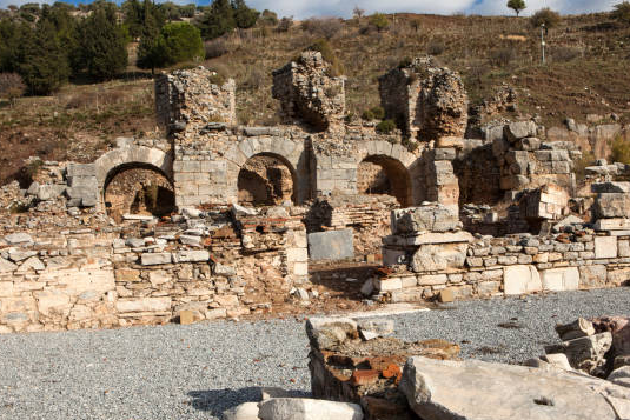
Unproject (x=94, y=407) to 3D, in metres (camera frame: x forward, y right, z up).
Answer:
(3.70, -1.58, -1.42)

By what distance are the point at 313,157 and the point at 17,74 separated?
35.1 m

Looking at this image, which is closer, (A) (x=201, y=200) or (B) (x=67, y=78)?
(A) (x=201, y=200)

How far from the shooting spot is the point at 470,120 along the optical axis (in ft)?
85.3

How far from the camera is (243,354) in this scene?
4.98 meters

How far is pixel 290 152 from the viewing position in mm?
16241

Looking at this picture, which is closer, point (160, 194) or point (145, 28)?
point (160, 194)

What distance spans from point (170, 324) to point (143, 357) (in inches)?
70.4

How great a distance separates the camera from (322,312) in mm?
7135

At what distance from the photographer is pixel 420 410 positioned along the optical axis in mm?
2350

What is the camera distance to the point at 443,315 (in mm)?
6421

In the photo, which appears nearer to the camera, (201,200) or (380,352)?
(380,352)

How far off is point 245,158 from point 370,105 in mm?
17029

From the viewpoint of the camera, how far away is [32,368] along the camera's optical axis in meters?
4.72

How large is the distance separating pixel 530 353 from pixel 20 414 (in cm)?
419

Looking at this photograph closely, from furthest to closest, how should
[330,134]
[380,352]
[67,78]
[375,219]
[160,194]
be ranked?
[67,78] → [160,194] → [330,134] → [375,219] → [380,352]

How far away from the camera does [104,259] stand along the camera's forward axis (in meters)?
6.82

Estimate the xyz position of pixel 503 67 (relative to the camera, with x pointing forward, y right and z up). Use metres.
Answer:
(36.34, 13.47, 10.18)

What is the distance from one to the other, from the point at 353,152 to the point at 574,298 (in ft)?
32.9

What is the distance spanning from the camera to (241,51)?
44.9 meters

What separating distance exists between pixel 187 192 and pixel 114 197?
28.0 feet

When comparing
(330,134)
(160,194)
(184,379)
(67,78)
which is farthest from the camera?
(67,78)

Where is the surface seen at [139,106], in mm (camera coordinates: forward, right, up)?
(34956, -11908, 7038)
